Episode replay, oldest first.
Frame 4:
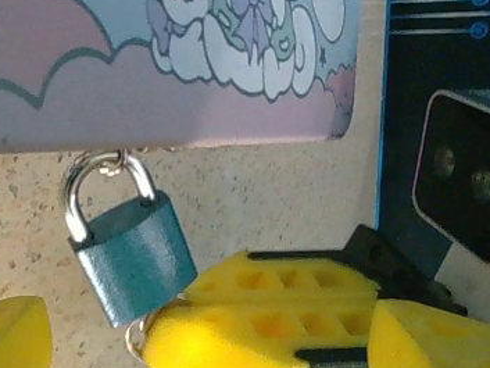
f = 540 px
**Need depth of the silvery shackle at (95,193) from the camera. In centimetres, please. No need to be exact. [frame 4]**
Approximately 18 cm.

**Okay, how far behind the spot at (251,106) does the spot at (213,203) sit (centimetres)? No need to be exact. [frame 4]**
Approximately 15 cm.

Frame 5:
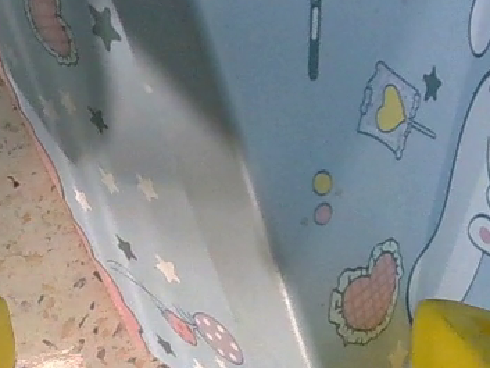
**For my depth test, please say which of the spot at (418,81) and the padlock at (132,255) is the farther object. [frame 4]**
The spot at (418,81).

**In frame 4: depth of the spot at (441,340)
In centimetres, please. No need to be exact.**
Approximately 8 cm.

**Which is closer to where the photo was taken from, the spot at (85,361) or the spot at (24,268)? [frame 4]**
The spot at (24,268).

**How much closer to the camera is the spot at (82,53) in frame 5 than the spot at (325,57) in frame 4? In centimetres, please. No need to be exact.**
6 cm.

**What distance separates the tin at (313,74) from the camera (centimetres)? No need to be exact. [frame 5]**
Approximately 7 cm.

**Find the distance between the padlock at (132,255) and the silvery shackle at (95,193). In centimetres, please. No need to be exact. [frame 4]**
Approximately 6 cm.

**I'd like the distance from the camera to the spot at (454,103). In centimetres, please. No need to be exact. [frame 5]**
Approximately 10 cm.

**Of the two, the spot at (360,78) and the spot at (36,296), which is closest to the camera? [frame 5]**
The spot at (360,78).

